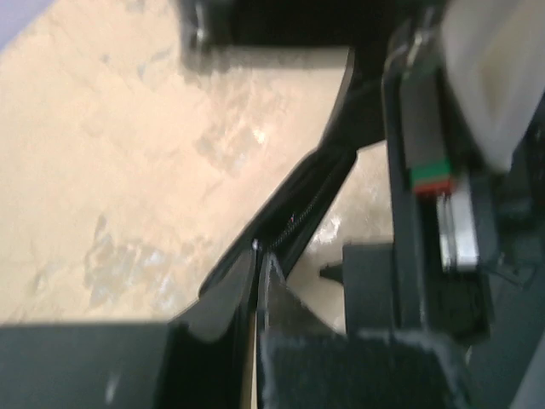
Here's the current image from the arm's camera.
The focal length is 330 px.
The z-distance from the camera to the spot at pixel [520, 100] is 0.07 m.
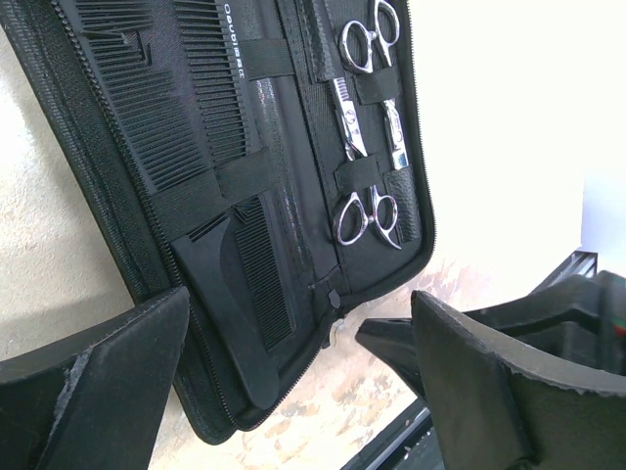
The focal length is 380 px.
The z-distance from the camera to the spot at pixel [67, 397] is 0.08 m.
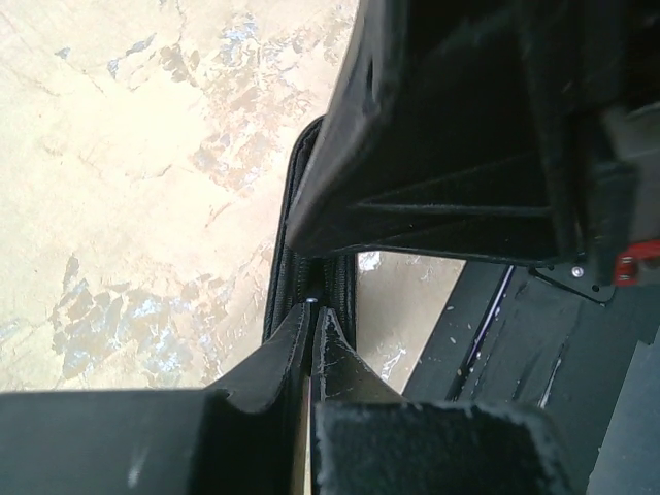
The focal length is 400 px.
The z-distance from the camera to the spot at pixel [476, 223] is 0.10 m.
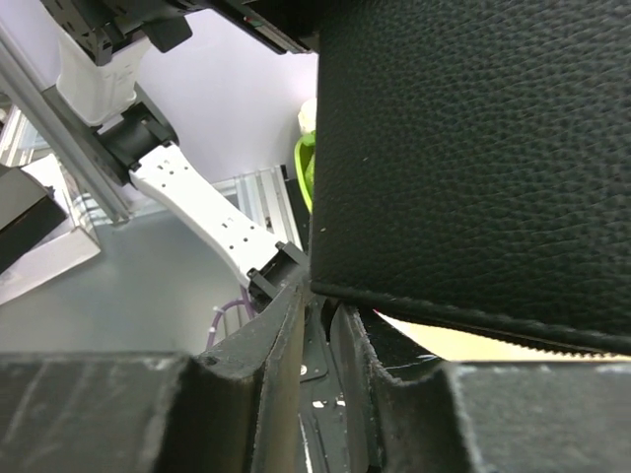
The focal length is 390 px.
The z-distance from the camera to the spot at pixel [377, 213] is 0.10 m.
